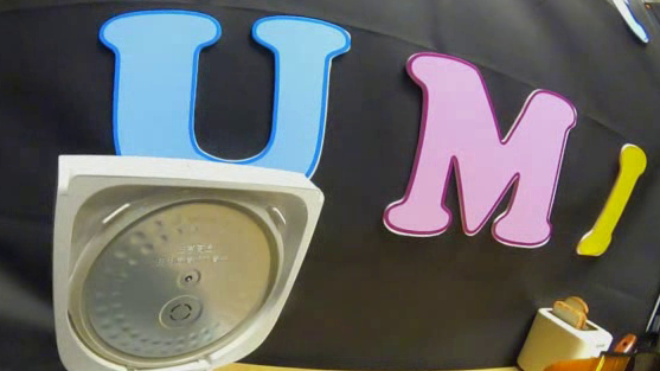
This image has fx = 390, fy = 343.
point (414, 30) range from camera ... 514 millimeters
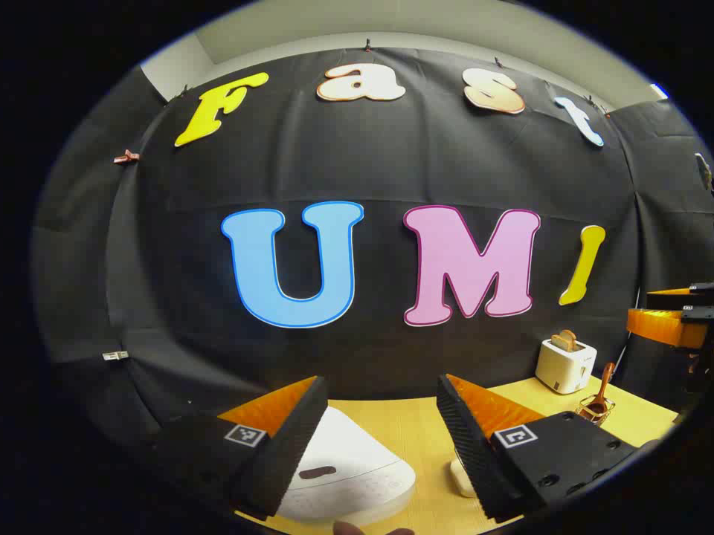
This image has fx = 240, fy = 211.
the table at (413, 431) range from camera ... 480 millimeters
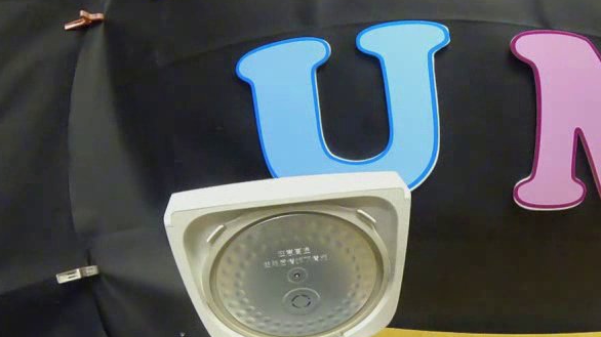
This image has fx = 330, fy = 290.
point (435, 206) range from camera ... 459 millimeters
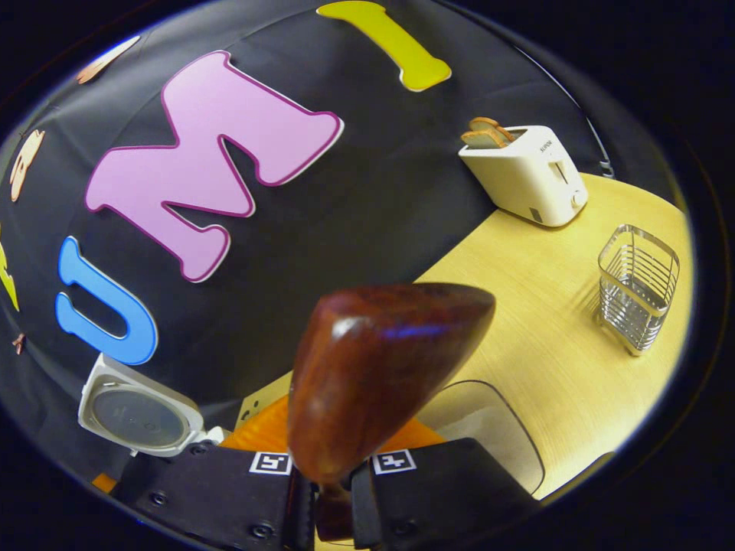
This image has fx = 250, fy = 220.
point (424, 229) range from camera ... 454 millimeters
